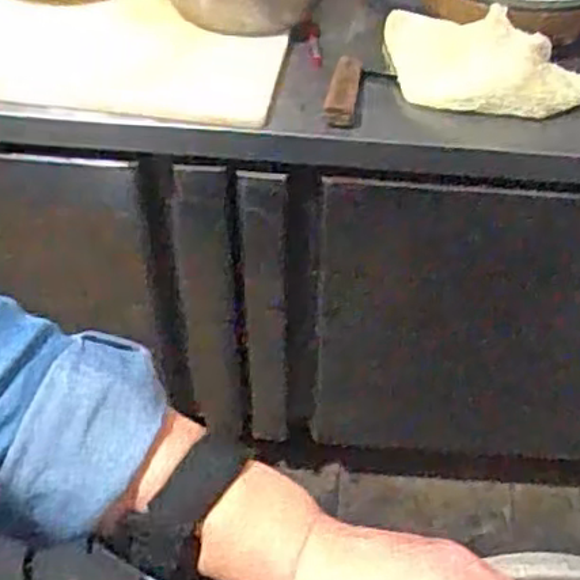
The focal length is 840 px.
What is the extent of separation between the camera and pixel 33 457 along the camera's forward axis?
35.7 centimetres

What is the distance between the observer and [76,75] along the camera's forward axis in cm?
104.6

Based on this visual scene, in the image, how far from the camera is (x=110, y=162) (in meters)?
0.942

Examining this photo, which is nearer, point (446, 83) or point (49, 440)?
point (49, 440)

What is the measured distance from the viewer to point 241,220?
3.274 feet

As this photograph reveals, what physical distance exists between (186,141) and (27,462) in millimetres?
599

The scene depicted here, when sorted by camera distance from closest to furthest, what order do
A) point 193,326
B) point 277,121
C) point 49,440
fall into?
1. point 49,440
2. point 277,121
3. point 193,326

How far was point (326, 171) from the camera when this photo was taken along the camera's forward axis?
93.1cm

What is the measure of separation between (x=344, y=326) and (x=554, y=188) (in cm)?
33.3

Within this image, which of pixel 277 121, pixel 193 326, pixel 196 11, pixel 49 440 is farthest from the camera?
pixel 193 326

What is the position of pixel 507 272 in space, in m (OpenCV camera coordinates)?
(0.271, -0.022, 1.035)

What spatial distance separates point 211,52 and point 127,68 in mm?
107

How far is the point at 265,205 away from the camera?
977 millimetres

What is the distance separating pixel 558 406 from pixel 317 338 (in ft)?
1.190

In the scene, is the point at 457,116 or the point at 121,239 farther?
the point at 121,239

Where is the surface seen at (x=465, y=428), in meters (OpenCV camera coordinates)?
(0.253, 0.199, 1.212)

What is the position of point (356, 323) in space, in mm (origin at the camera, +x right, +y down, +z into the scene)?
(88, 44, 1106)

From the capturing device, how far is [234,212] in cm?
98.9

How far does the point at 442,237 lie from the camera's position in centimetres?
100.2

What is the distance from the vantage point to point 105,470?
36.0 cm

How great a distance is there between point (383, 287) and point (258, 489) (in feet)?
2.299

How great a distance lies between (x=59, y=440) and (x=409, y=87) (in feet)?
2.262

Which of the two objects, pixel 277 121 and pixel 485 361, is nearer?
pixel 277 121
